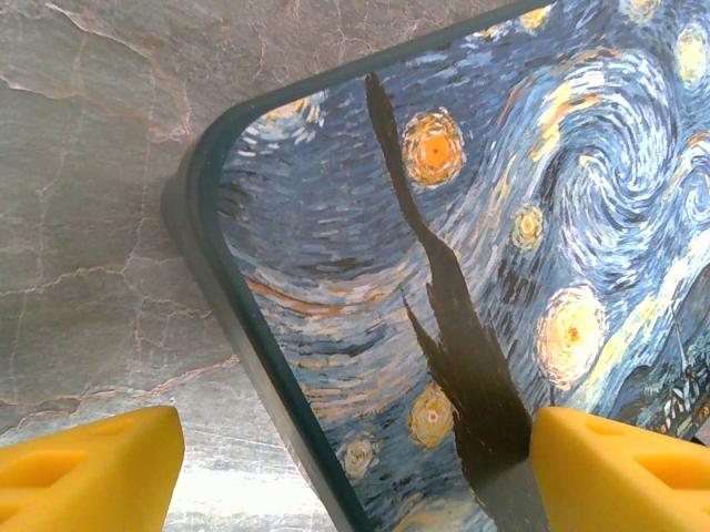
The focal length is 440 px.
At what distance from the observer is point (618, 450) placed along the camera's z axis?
71mm

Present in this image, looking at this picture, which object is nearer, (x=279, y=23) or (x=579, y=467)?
(x=579, y=467)

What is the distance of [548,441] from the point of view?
8.6 centimetres

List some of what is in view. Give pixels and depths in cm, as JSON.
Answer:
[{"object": "starry-print box", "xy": [366, 255], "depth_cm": 6.8}, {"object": "counter", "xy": [101, 166], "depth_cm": 11.5}]

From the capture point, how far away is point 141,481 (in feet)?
0.257

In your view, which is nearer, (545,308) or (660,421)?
(545,308)

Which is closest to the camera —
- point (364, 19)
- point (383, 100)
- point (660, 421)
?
point (383, 100)

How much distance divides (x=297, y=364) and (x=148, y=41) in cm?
10.2

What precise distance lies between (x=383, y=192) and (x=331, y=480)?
0.048 meters

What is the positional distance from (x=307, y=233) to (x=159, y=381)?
3.50 inches

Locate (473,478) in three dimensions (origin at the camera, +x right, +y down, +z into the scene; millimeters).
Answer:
(24, 42, 85)

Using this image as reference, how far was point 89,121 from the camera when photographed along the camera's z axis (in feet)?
0.368

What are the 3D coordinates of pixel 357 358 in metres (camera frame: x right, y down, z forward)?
(0.001, 0.015, 0.071)

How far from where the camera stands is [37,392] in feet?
0.369

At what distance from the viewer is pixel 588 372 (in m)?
0.098

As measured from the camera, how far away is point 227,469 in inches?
5.46

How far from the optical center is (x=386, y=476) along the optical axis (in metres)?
0.075

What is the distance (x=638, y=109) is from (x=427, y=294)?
6.9 centimetres
